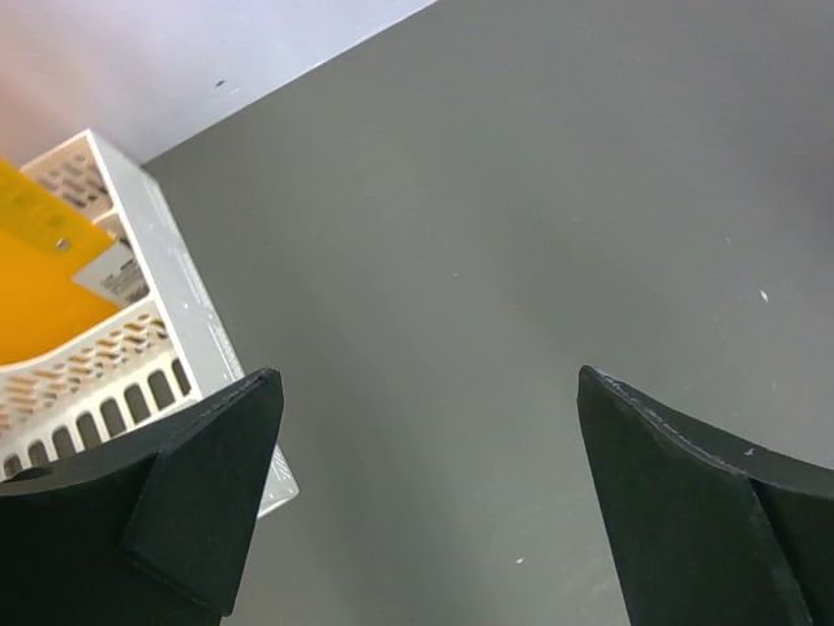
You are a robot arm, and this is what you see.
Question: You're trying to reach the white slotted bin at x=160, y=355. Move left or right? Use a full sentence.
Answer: With respect to the fingers, the white slotted bin is located on the left.

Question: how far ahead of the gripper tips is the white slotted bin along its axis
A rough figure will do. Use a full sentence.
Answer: The forward offset of the white slotted bin from the gripper's fingertips along the gripper's axis is 172mm.

